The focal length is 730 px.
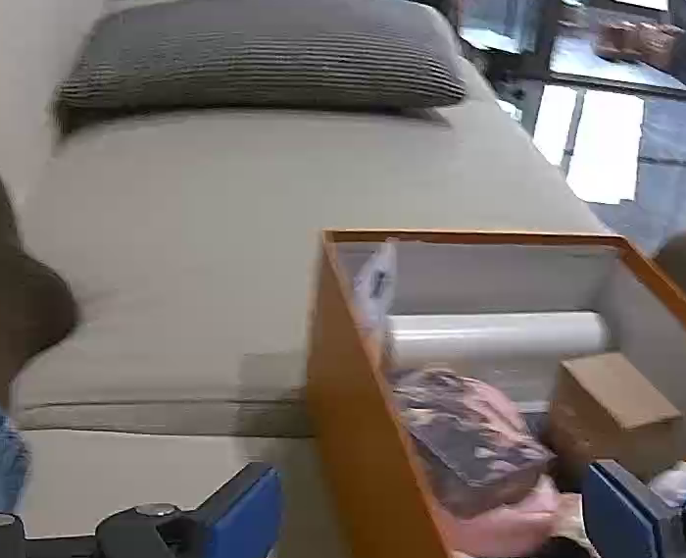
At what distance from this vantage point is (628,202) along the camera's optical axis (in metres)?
1.847

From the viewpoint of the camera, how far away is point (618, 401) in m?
0.345

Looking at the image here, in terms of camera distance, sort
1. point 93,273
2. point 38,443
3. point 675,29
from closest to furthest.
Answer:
point 38,443, point 93,273, point 675,29

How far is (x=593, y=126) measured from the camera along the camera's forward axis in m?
2.351

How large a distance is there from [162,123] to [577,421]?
2.167ft

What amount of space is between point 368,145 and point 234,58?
20.3 centimetres

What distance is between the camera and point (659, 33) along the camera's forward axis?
3.086m

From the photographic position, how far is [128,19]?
2.987ft

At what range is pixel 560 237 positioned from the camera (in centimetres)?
45.0

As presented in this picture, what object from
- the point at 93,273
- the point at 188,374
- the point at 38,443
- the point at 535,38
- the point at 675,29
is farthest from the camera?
the point at 675,29

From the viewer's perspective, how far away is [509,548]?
0.318 m

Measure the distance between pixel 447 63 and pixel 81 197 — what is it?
0.496 metres

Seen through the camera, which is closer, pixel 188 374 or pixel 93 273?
pixel 188 374

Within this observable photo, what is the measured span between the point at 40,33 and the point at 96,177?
9.90 inches

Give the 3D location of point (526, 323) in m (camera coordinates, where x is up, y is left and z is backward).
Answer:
(-0.028, -0.116, -0.452)

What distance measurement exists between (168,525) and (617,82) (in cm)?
305.3

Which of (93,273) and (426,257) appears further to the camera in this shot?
(93,273)

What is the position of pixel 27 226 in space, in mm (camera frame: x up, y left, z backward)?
(50, 300, -645)

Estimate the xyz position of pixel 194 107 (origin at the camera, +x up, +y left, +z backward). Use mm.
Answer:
(217, 192, -900)

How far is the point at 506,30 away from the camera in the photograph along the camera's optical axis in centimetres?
266.4

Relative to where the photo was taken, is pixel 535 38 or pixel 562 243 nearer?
pixel 562 243

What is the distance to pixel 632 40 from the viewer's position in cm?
319.0

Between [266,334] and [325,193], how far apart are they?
0.238 meters
